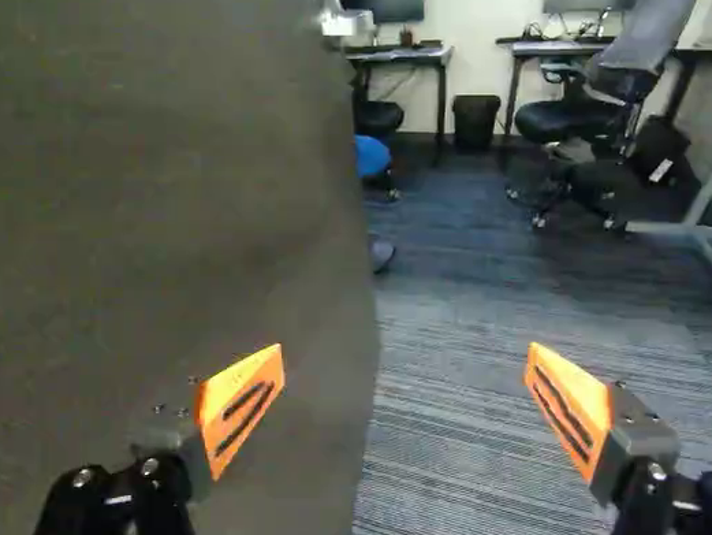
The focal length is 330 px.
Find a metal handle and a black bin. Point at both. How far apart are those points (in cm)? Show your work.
Metal handle: pixel (346, 23), depth ≈ 53.1 cm
Black bin: pixel (476, 121), depth ≈ 261.2 cm
Difference in the image plane ≈ 111.9 cm
Depth difference = 261.2 - 53.1 = 208.1 cm
Straight-line distance = √(difference in the image plane² + depth difference²) = √(111.9² + 208.1²) = 236.3 cm
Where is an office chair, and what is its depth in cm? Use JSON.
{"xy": [604, 88], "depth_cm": 162.3}
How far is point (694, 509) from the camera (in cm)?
9.8
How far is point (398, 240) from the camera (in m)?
1.824
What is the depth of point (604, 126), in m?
1.504
